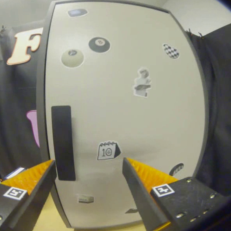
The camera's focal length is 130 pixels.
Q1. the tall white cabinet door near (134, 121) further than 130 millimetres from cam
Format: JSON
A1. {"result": true}

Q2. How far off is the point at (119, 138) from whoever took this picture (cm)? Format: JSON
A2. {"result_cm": 22.0}

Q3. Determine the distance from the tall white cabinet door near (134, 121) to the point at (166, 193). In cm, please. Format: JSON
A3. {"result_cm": 16.3}

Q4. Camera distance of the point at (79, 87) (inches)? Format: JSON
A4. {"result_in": 7.9}

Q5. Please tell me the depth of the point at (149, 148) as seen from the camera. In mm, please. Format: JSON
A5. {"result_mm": 234}

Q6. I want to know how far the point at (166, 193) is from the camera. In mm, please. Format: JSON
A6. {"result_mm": 69}

